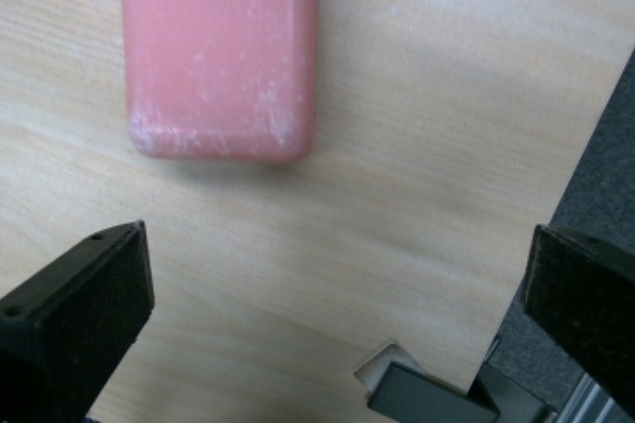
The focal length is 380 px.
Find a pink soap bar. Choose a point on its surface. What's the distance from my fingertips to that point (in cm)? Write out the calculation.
Where the fingertips would meet: at (333, 233), depth ≈ 11.2 cm
Pink soap bar: at (221, 53), depth ≈ 10.1 cm
Forward = object depth - fingertip depth = 10.1 - 11.2 = -1.1 cm
Right of the fingertips ≈ -3.0 cm
Down from the fingertips ≈ -4.8 cm
Distance = √(forward² + right² + down²) = √((-1.1)² + (-3.0)² + (-4.8)²) = 5.8 cm
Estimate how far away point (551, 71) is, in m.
0.124
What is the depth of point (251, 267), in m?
0.145
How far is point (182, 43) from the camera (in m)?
0.101
